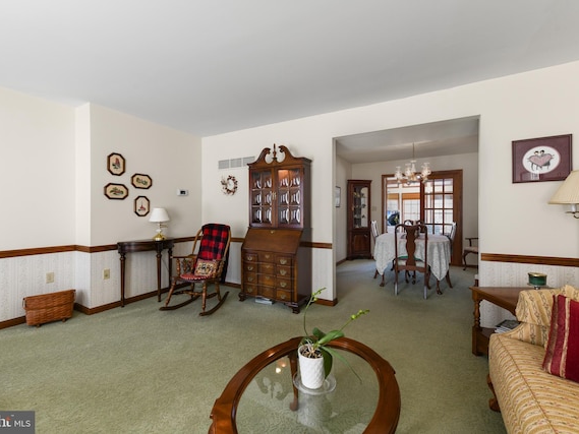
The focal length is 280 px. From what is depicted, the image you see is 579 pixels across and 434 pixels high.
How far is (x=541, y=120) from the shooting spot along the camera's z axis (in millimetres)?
2464

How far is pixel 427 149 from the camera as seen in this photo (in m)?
5.54

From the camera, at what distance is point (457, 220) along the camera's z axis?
6.10m

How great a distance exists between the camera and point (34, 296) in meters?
2.88

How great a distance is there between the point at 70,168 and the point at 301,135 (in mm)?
2850

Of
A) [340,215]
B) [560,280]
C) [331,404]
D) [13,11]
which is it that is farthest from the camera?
[340,215]

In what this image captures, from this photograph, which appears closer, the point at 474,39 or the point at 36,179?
the point at 474,39

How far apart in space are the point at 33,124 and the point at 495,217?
4867 mm

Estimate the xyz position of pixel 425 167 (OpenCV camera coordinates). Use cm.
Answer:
(244, -89, 499)

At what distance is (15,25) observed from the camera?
1.89 metres

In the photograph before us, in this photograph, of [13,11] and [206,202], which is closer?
[13,11]

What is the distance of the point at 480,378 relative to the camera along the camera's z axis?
6.50 feet

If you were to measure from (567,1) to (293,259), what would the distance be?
9.57 ft

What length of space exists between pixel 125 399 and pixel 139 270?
7.39ft

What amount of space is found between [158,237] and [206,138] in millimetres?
1857

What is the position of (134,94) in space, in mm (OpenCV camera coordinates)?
(-1646, -1312, 2984)

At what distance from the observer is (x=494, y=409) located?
5.46 feet

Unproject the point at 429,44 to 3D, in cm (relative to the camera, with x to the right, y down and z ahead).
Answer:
(106, -130, 210)

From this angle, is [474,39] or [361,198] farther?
[361,198]

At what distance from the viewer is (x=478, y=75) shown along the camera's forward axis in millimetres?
2584

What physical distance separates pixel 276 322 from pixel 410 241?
2289 millimetres

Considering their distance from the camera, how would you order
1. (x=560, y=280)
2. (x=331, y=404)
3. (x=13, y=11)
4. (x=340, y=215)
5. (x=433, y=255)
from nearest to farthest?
(x=331, y=404) → (x=13, y=11) → (x=560, y=280) → (x=433, y=255) → (x=340, y=215)

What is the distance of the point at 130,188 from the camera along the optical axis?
3.66m
